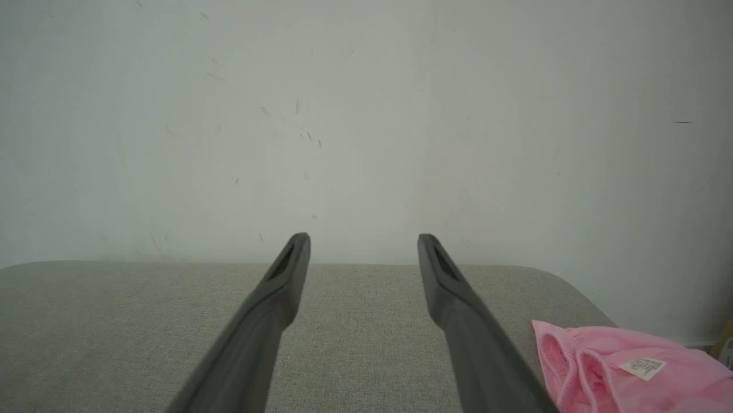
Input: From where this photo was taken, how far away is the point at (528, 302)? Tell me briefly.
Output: The camera is 379 millimetres from the point at (528, 302).
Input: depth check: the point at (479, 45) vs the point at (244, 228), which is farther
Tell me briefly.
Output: The point at (244, 228) lies farther out.
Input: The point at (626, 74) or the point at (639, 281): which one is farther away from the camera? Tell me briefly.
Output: The farther one is the point at (639, 281).
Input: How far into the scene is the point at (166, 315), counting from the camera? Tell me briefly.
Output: 350 millimetres from the camera.
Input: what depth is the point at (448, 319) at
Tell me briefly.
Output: About 77 millimetres from the camera.
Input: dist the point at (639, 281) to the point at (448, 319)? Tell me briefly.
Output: roughly 788 millimetres
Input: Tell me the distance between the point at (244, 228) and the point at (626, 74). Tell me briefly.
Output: Straight line: 766 millimetres.
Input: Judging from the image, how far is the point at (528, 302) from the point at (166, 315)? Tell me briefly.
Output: approx 474 millimetres
